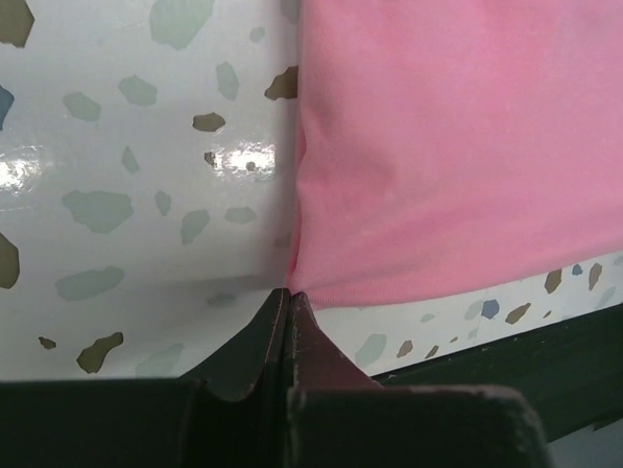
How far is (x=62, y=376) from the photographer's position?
0.145 m

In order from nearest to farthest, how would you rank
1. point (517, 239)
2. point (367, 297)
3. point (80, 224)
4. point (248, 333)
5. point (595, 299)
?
point (248, 333) → point (80, 224) → point (367, 297) → point (517, 239) → point (595, 299)

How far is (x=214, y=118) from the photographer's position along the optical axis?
0.438 feet

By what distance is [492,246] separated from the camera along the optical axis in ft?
0.612

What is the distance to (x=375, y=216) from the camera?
0.153m

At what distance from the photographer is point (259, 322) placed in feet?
0.360

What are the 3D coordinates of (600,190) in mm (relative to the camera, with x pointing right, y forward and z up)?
(148, 206, 22)

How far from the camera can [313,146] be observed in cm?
14.1

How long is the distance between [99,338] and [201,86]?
9.6cm

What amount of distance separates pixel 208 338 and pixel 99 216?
0.211 ft

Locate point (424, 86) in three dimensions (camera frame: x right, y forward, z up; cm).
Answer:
(4.2, 15.0, 5.5)

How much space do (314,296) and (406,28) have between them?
0.102 meters

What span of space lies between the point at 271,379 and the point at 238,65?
99mm

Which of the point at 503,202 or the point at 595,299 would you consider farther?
the point at 595,299

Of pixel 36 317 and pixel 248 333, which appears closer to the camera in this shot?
pixel 248 333

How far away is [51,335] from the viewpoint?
0.455 ft

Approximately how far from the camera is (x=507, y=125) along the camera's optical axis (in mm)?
171

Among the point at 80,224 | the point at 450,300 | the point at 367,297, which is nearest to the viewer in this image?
the point at 80,224

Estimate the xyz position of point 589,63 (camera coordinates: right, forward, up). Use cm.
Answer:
(12.3, 17.8, 7.6)

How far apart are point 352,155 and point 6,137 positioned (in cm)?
10.5

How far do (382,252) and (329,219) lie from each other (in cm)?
2.8

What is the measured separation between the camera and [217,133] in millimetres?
136
